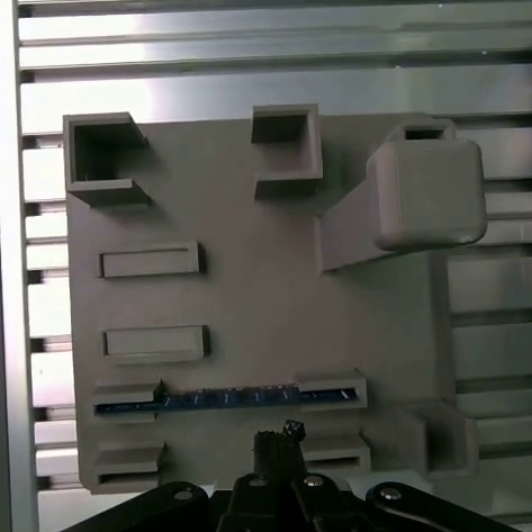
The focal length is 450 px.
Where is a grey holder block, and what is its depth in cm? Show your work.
Location: (97, 140)
Edge pixels: (104, 113), (107, 205)
Size in pixels = sqrt((107 - 104)^2 + (205 - 113)^2) = 92 px
Physical size ≈ 4.7 cm
Depth = focal length * physical size / size in pixels = 450 * 4.7 / 92 = 23.0 cm
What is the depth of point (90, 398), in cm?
22.7
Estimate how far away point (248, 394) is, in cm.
23.9
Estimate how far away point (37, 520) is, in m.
0.252
